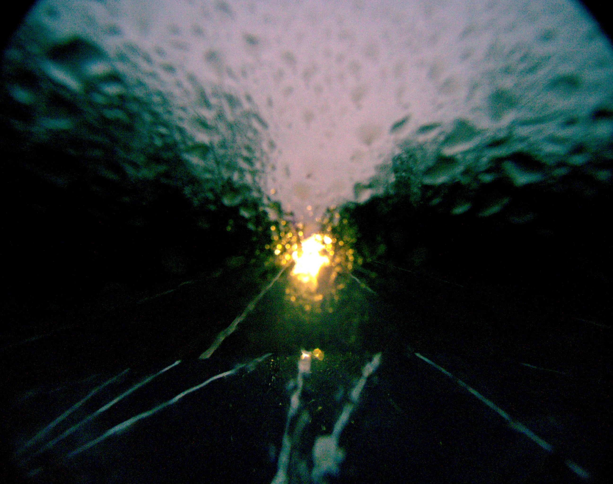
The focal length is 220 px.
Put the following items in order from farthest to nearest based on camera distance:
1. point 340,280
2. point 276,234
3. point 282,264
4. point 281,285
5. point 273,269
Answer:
1. point 276,234
2. point 282,264
3. point 273,269
4. point 340,280
5. point 281,285

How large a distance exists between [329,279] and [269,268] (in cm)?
672

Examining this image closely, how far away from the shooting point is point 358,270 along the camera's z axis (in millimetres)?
12364

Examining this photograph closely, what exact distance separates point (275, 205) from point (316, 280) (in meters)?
33.3

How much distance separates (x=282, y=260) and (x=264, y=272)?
25.3 ft

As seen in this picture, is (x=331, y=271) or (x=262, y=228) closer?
(x=331, y=271)

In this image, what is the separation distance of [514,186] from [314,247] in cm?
2386

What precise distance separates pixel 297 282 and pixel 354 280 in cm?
236

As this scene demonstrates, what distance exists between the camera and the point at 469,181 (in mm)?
36964

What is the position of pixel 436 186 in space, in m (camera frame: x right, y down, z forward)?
(17.16, -7.64, 28.61)

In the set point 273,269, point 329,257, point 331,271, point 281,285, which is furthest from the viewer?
point 329,257

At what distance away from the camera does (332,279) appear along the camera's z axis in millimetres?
9539

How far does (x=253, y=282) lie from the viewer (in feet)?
32.4

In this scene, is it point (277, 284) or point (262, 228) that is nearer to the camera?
point (277, 284)

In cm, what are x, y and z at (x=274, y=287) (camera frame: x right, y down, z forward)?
(-124, 162, 811)

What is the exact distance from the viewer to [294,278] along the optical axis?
9879mm

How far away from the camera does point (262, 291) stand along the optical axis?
7.69m

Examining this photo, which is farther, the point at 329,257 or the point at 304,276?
the point at 329,257

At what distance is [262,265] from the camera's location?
701 inches

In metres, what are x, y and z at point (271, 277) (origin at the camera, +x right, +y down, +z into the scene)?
(-1.87, 1.68, 11.03)

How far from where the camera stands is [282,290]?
762 centimetres

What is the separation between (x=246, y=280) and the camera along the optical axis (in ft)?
34.9

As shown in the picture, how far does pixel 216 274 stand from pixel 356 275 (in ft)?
28.9
